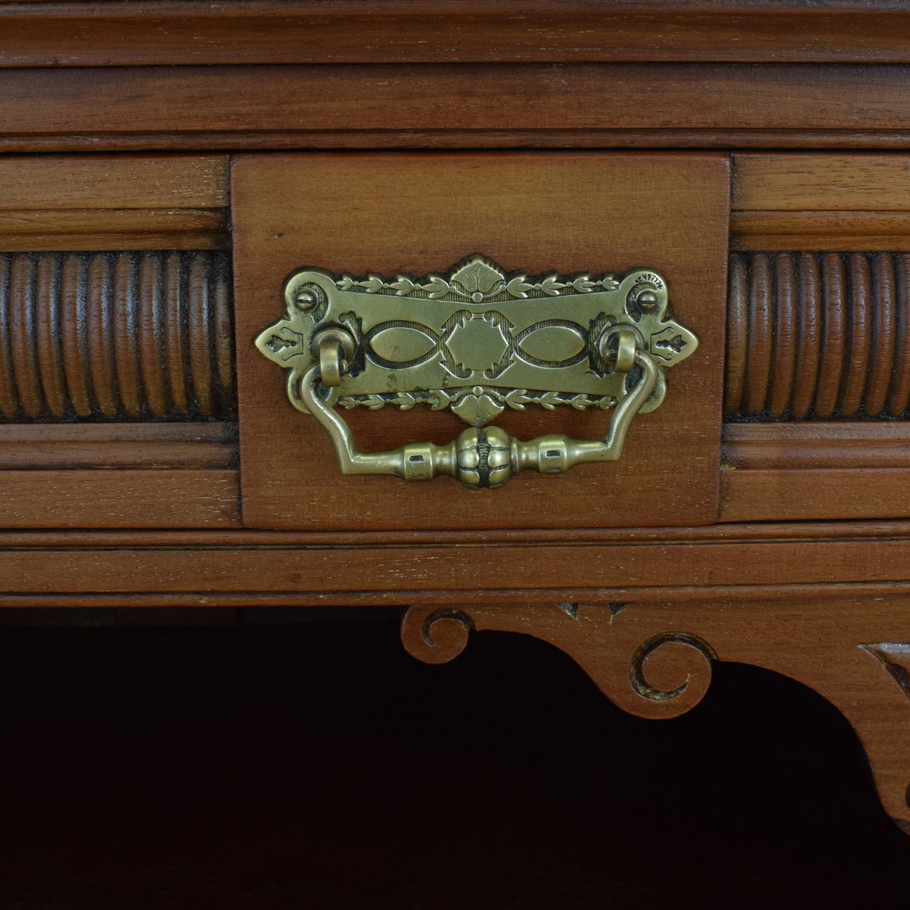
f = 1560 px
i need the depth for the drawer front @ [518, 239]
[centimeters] The camera is 37.1 centimeters from the drawer front @ [518, 239].
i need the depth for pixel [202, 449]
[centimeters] The camera is 38.7 centimeters from pixel [202, 449].
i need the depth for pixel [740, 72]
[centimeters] The camera is 36.5 centimeters from pixel [740, 72].
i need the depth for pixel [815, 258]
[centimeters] The camera is 37.8 centimeters from pixel [815, 258].
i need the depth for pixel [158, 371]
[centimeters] The camera is 37.9 centimeters from pixel [158, 371].
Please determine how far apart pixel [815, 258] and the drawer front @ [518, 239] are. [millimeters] Approximately 73 millimeters.
